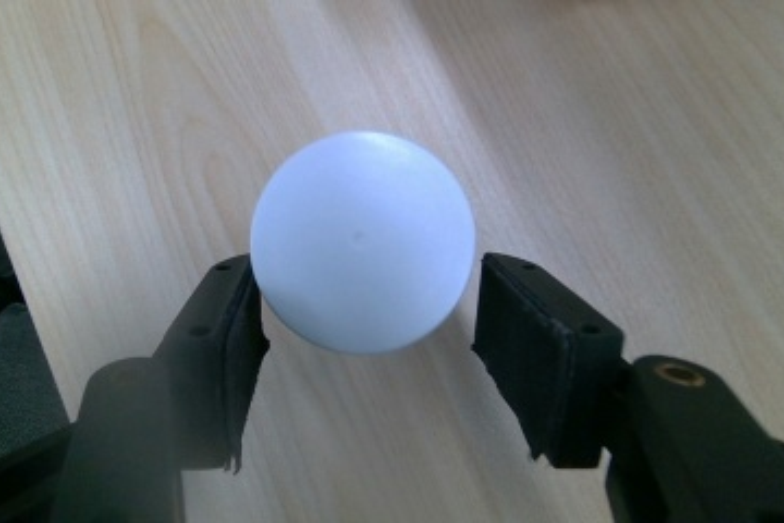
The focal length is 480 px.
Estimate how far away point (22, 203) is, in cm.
15.2
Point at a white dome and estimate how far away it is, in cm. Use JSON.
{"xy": [362, 242], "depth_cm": 8.5}
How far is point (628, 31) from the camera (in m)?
0.13
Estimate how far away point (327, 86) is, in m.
0.14
